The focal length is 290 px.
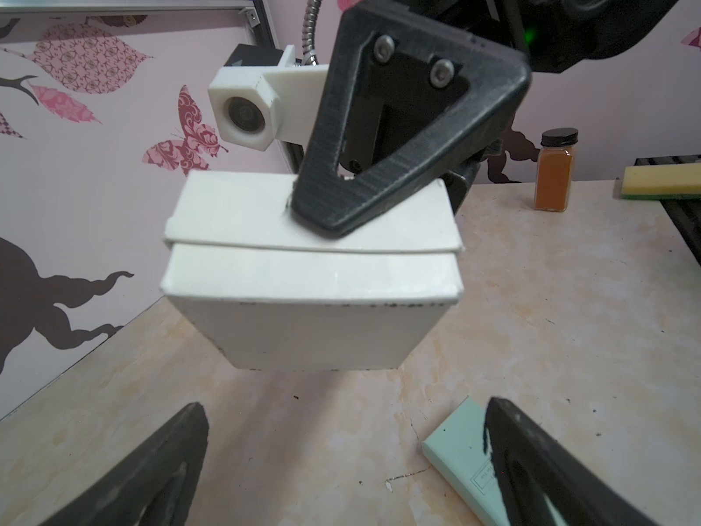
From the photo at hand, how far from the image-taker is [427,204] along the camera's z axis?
84 millimetres

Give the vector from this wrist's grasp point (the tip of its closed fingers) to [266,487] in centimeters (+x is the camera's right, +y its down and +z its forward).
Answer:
(-6.5, 12.0, 14.2)

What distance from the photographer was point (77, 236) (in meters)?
0.435

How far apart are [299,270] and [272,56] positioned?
0.134 metres

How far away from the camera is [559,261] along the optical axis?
37.7cm

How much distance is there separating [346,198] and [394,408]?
9.47 inches

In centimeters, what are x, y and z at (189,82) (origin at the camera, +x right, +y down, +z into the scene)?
(-31.7, -33.3, 55.6)

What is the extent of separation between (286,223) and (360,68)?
57 millimetres

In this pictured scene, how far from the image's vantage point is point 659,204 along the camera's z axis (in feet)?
1.402

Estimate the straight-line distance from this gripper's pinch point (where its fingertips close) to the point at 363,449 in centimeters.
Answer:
17.8

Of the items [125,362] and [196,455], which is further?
[125,362]

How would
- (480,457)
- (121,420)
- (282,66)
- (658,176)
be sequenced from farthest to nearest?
(658,176)
(121,420)
(480,457)
(282,66)

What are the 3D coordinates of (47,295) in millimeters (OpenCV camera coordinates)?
(-436, 43, 413)

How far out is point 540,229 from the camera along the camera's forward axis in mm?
439

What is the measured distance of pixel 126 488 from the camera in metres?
0.064

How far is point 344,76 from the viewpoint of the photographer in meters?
0.091

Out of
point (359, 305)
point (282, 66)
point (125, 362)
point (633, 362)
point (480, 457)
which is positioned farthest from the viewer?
point (125, 362)

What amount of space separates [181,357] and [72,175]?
0.309 meters

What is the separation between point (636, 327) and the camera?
0.285 metres

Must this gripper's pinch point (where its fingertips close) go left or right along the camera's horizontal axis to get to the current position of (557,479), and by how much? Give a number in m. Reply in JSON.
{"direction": "right", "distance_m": 0.048}

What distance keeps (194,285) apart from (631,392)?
1.059ft

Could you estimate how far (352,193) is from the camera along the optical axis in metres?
0.077

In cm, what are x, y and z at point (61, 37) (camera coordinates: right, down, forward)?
(-41.6, -30.4, 40.0)

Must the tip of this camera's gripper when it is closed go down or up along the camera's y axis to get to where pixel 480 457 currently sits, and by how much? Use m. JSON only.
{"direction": "down", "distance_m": 0.073}

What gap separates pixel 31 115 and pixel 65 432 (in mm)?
384

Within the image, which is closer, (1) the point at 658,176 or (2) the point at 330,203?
(2) the point at 330,203

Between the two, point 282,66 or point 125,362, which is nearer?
point 282,66
